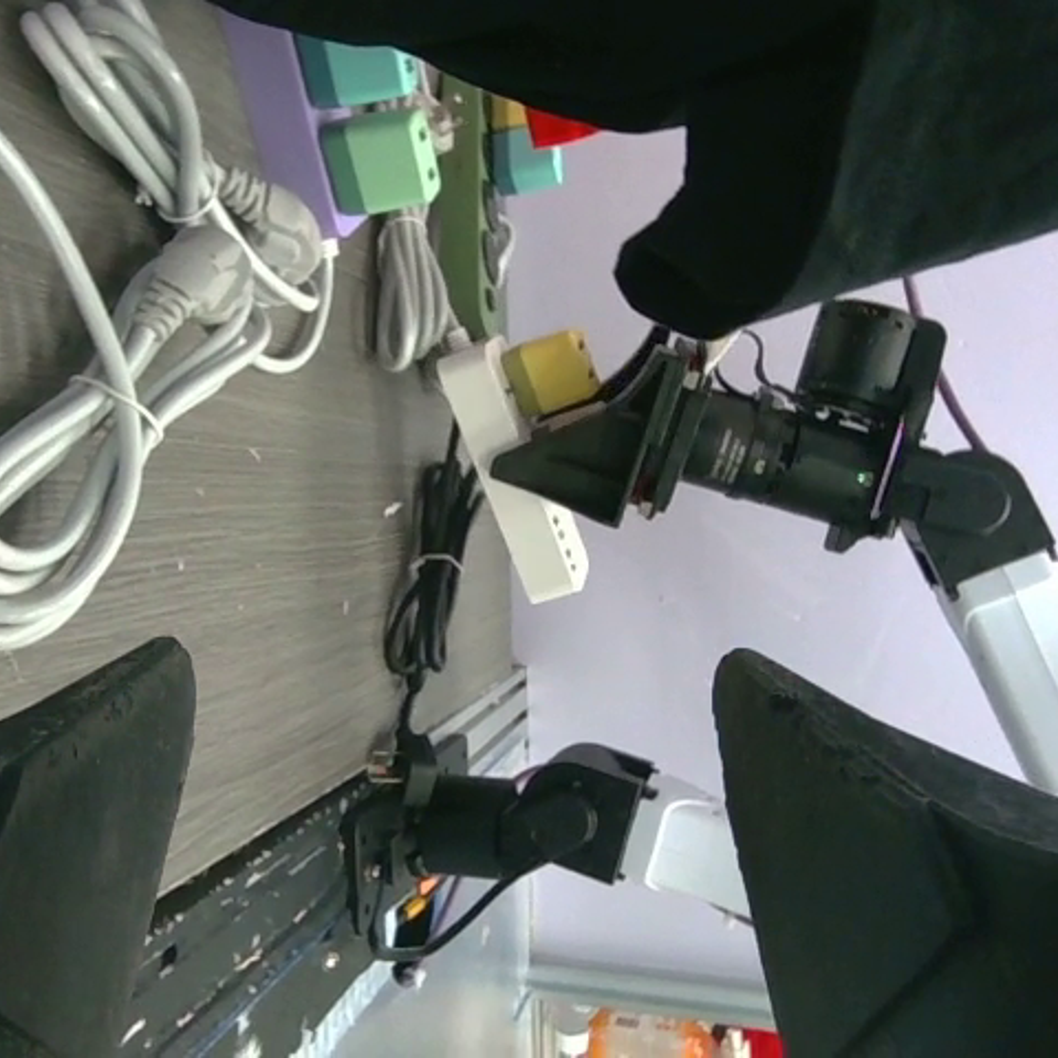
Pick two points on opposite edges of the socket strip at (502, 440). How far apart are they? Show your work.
Actual size ≈ 15.0 cm
Endpoints: (465, 350), (564, 593)
Apparent size = √((564 - 465)² + (593 - 350)²) = 262 px
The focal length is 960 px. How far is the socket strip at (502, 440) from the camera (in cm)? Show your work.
Depth = focal length × actual size / apparent size = 960 × 15.0 / 262 = 55.0 cm
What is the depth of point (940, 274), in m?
0.780
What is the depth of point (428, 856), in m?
0.580
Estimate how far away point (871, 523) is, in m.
0.500
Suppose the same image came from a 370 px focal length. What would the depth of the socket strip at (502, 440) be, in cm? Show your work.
Depth = focal length × actual size / apparent size = 370 × 15.0 / 262 = 21.2 cm
